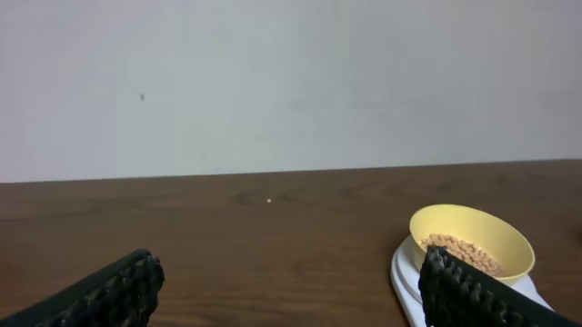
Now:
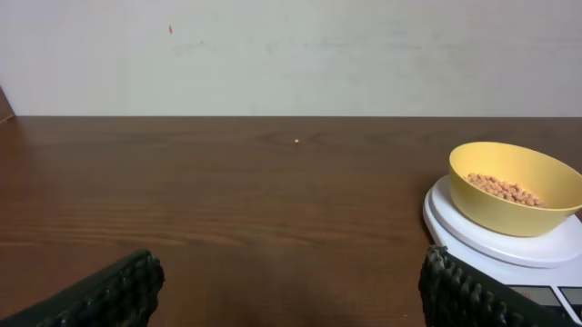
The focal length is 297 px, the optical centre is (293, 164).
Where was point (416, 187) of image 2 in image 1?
[384, 246]
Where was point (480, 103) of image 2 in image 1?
[439, 152]
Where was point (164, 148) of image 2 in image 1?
[135, 215]
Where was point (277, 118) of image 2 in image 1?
[250, 175]
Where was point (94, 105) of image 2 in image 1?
[62, 169]
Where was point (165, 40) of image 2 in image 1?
[138, 106]
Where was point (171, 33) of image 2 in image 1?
[143, 99]
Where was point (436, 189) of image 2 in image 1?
[401, 251]
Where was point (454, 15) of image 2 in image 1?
[408, 78]
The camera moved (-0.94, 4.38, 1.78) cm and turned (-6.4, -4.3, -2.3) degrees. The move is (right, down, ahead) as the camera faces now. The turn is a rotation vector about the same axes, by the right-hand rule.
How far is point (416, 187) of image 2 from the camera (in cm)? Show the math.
Same point in image 1: (384, 246)
Lens distortion: small
With the camera's turn undone = (384, 246) rotated by (6.4, 4.3, 2.3) degrees = (404, 217)
Shift in y = 217 − 187 = 30 px
Pixels from centre = 217 − 164 = 53 px
Depth = (focal length × move down − pixels from centre × move ahead) ÷ shift = (297 × 4.38 − 53 × 1.78) ÷ 30 = (1300.86 − 94.34) ÷ 30 = 1206.52 ÷ 30 = 40.2 cm
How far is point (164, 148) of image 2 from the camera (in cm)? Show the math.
Same point in image 1: (135, 215)
Lens distortion: small
With the camera's turn undone = (135, 215) rotated by (6.4, 4.3, 2.3) degrees = (163, 175)
Shift in y = 175 − 148 = 27 px
Pixels from centre = 175 − 164 = 11 px
Depth = (focal length × move down − pixels from centre × move ahead) ÷ shift = (297 × 4.38 − 11 × 1.78) ÷ 27 = (1300.86 − 19.58) ÷ 27 = 1281.28 ÷ 27 = 47.5 cm
